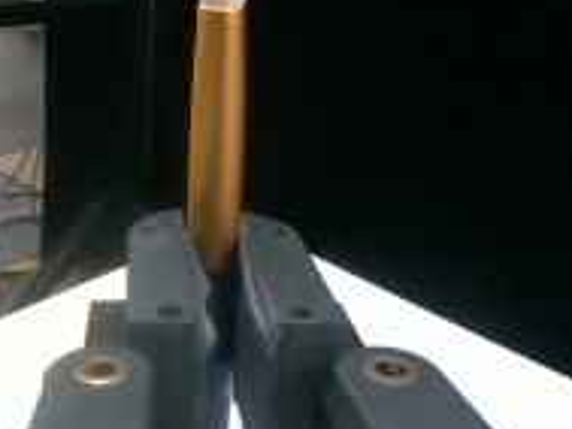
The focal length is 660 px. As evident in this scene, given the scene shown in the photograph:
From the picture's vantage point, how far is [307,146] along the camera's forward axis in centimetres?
133.7

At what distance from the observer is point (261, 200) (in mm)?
1432

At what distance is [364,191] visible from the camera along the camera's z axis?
1294 millimetres

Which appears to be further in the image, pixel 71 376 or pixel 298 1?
pixel 298 1

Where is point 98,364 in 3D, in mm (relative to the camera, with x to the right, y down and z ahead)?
(-20, 16, 68)

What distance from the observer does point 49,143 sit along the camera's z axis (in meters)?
1.318

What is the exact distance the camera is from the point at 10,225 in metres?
1.894

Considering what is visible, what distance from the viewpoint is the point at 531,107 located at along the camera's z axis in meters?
1.106

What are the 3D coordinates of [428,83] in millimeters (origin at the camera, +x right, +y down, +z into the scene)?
(229, -221, 1181)

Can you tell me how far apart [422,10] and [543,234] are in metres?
0.410

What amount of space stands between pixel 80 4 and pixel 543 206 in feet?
2.813

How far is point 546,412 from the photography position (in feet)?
1.523

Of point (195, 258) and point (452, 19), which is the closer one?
point (195, 258)

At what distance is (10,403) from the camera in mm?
368

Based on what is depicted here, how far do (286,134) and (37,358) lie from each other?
991 mm

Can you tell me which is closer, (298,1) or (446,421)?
(446,421)

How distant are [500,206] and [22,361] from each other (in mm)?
925
